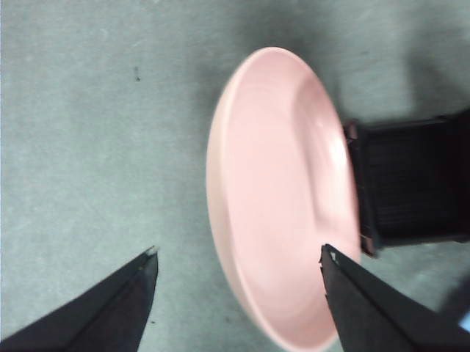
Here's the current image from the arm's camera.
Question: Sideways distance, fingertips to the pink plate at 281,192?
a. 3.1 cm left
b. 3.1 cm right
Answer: b

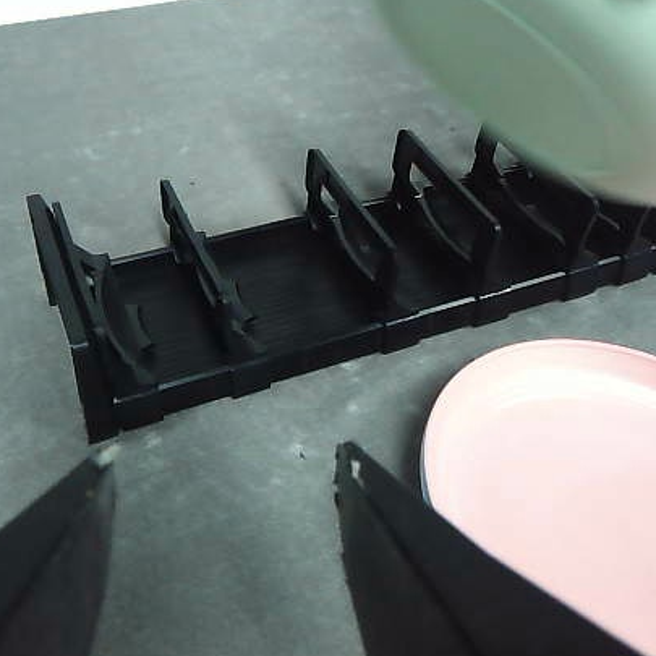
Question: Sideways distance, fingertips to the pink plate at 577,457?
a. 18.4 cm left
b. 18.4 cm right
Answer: b

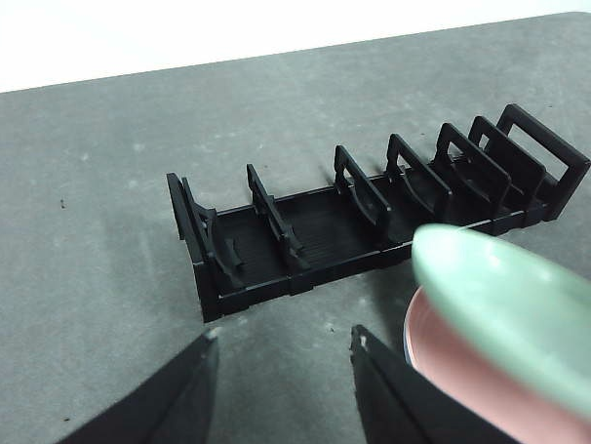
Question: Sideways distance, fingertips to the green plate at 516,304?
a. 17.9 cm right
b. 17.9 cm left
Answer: a

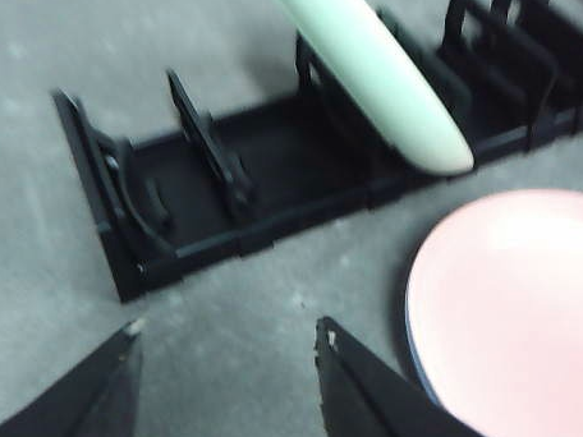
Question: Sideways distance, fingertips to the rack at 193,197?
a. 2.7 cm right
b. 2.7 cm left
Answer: b

